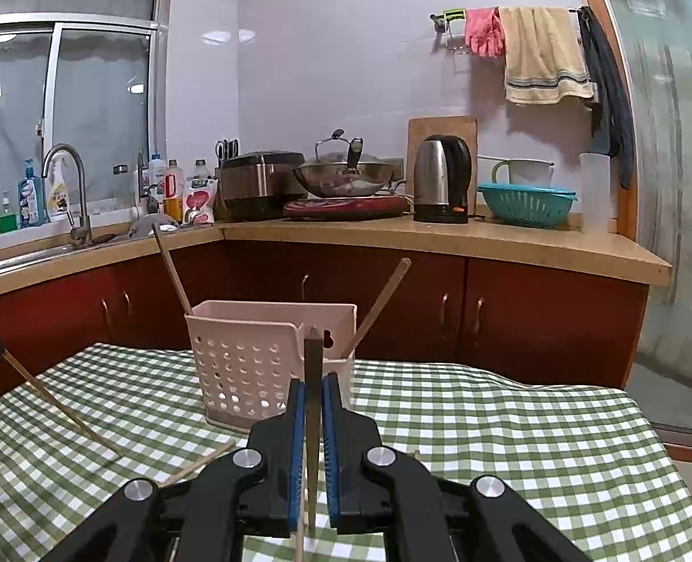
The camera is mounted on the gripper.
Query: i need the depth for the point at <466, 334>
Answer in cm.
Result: approx. 67.4 cm
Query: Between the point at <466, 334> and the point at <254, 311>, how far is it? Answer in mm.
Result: approx. 450 mm
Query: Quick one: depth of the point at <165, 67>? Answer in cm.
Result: approx. 126.7 cm
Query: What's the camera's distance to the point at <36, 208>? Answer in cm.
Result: approx. 89.3 cm
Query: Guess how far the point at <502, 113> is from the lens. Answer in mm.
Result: approx. 1002 mm
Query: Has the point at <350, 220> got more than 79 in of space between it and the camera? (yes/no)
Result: no
